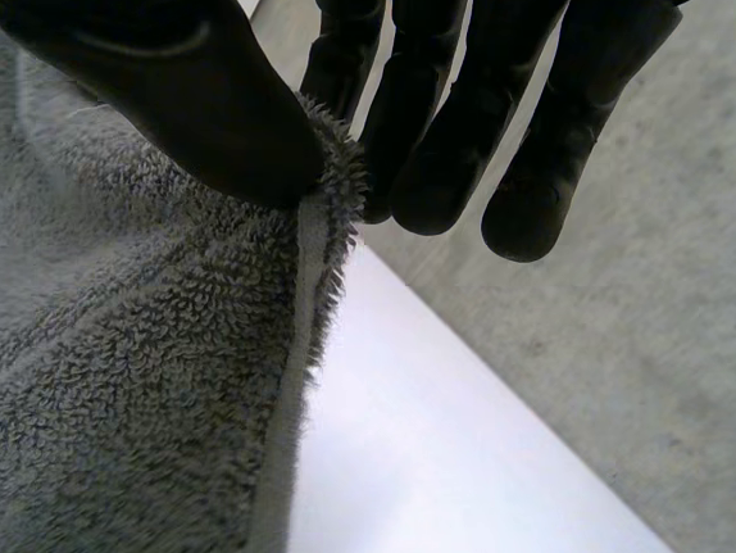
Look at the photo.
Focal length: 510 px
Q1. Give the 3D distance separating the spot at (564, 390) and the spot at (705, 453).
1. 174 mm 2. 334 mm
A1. 1.

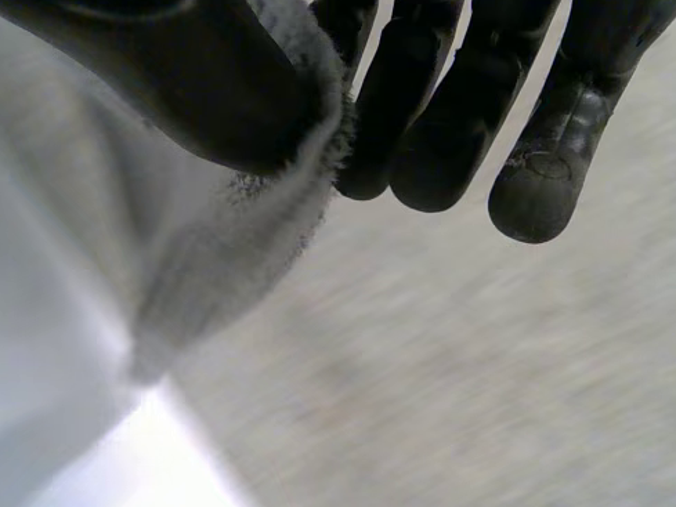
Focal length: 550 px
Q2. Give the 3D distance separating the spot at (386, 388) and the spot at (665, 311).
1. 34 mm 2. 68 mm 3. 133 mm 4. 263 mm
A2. 4.

